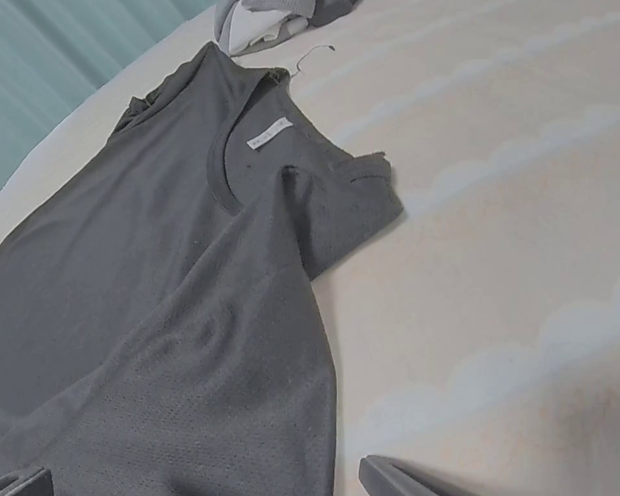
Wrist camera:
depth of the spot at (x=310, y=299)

5.1 inches

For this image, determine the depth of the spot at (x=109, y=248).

9.0 inches

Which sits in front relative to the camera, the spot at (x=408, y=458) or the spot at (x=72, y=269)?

the spot at (x=408, y=458)

